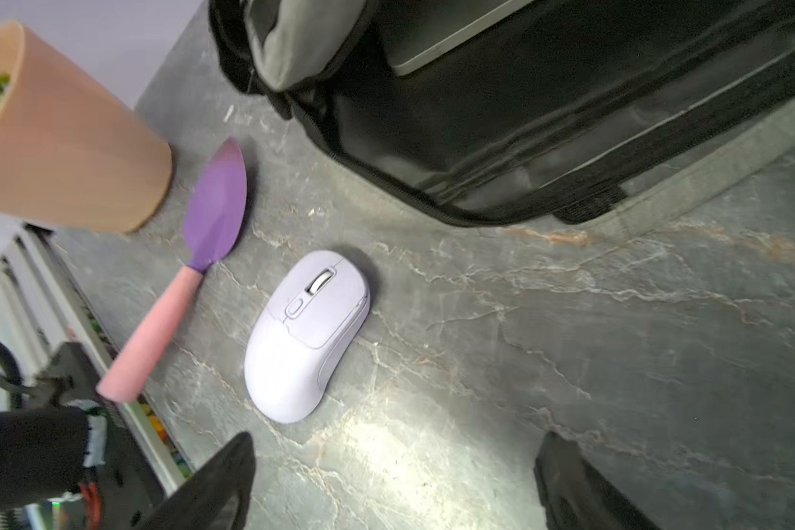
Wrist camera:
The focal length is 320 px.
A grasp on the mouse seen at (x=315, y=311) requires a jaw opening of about 5.6 cm.
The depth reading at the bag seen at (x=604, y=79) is 17.3 cm.
